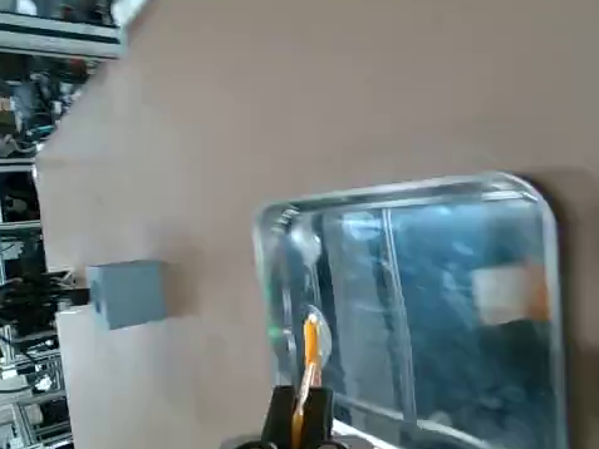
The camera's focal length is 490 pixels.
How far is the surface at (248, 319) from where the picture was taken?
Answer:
50.6cm
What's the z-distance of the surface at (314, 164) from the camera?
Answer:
38.4cm
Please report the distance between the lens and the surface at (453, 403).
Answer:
28.5cm
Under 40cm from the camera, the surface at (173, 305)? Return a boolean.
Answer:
false
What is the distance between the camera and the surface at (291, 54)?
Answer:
39.5cm
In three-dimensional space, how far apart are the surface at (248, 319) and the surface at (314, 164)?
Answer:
20.0cm
